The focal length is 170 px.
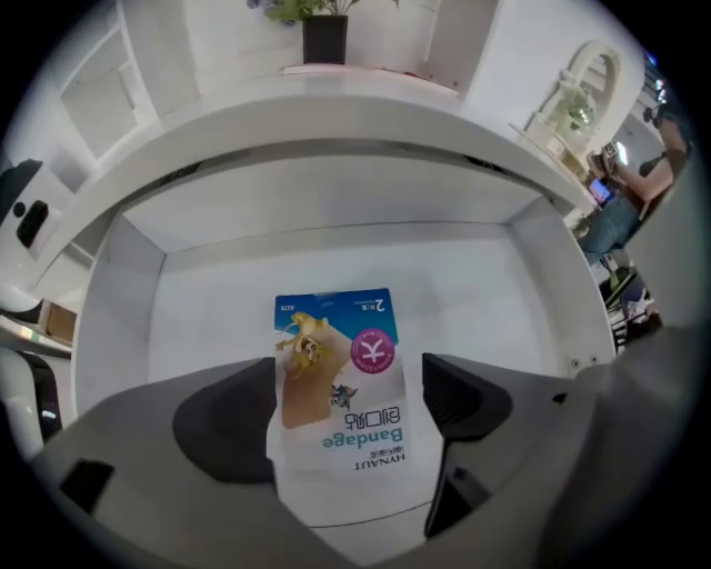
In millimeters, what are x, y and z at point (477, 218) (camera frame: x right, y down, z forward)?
(167, -85, 191)

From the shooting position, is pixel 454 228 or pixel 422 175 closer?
pixel 422 175

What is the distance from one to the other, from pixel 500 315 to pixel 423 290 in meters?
0.100

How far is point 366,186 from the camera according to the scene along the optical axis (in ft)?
0.411

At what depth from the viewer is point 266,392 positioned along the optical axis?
61mm

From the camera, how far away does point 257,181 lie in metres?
0.101

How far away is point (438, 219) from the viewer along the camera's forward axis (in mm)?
185

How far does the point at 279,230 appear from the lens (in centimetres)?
15.7

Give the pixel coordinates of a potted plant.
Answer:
(326, 39)

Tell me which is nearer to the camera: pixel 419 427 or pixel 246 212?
pixel 419 427

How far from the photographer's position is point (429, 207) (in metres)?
0.161

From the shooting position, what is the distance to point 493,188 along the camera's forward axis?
138mm

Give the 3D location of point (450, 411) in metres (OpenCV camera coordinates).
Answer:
(0.041, 0.057, 0.055)

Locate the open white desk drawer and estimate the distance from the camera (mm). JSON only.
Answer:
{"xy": [477, 290], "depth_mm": 158}

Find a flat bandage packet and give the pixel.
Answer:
(340,411)

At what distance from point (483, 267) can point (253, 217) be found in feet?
0.829

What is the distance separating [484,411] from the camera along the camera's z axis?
0.124 ft

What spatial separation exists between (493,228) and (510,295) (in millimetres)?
109
